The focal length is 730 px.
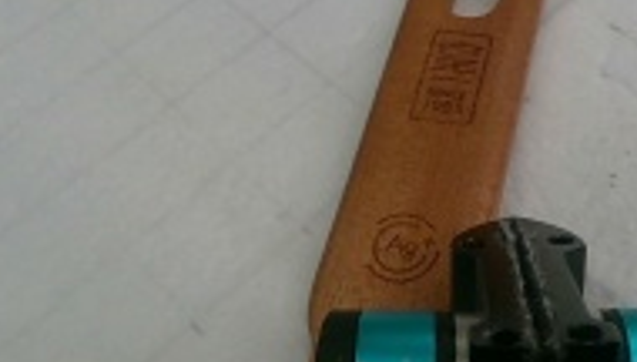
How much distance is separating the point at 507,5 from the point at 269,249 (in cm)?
6.2

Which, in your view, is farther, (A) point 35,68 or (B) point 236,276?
(A) point 35,68

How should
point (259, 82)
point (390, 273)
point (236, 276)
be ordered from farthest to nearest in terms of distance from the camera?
point (259, 82)
point (236, 276)
point (390, 273)

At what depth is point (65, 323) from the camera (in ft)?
0.41

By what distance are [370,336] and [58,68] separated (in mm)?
106

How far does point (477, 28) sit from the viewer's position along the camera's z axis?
13.2cm

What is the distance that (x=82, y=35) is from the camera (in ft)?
0.53

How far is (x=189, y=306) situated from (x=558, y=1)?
0.09 m

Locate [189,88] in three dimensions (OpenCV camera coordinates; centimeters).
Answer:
(-2.4, -1.7, 14.7)

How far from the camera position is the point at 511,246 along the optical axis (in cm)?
8.7

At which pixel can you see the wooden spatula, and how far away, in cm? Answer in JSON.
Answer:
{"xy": [440, 139], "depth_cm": 11.6}

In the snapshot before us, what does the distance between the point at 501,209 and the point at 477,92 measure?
0.82 inches

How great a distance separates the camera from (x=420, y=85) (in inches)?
5.03

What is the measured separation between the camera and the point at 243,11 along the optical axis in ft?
0.51

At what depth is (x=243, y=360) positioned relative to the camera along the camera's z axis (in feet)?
0.37

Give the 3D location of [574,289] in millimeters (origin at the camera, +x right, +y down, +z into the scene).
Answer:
(27, 12, 74)

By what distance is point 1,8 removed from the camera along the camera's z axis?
171mm

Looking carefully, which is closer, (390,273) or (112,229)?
(390,273)
